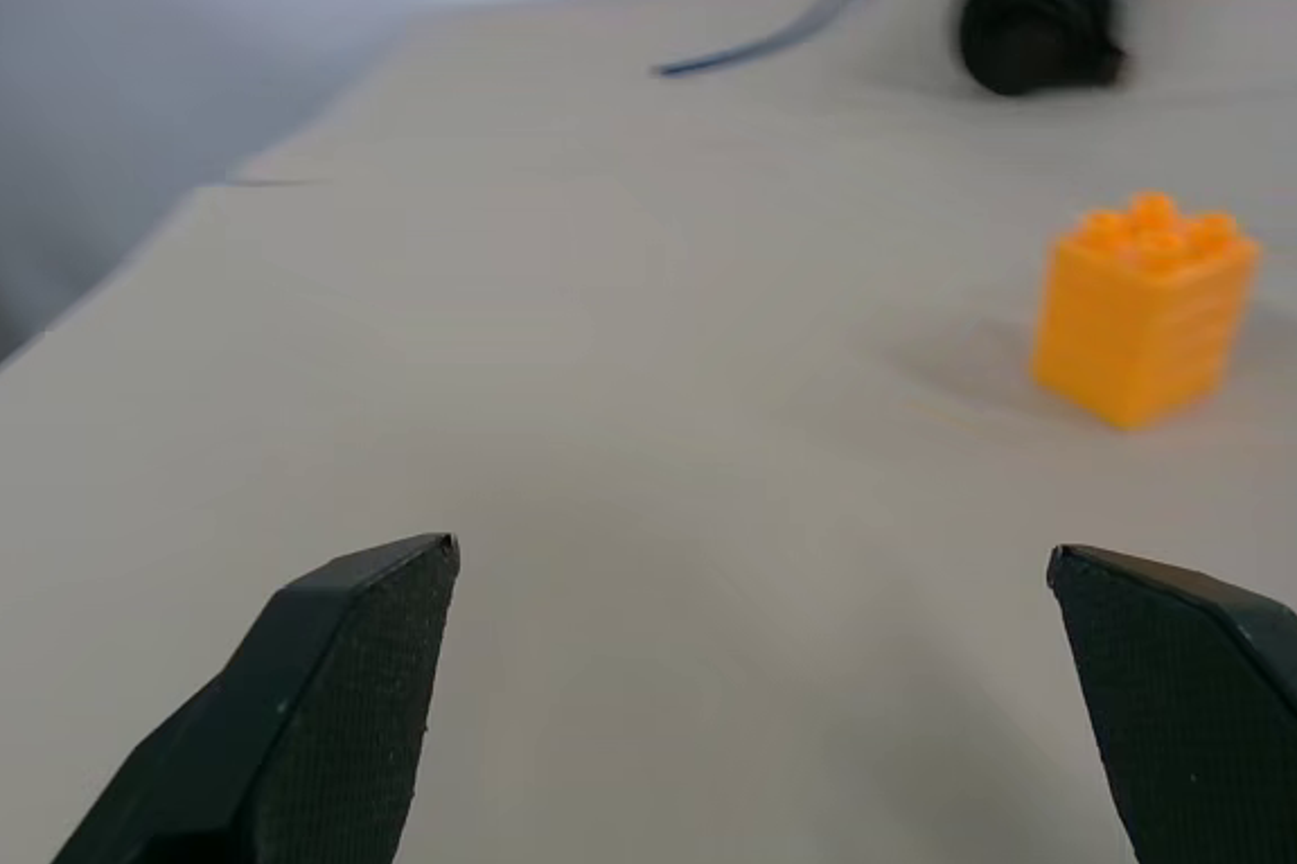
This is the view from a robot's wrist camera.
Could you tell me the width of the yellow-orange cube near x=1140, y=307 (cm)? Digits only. 4.2
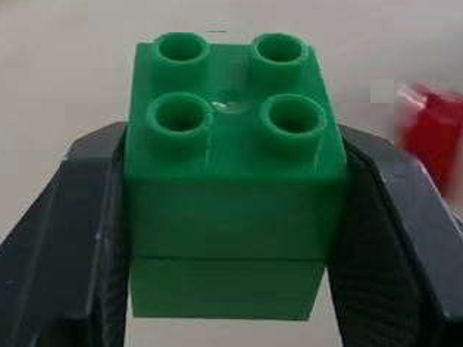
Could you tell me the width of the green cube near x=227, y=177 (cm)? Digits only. 3.0
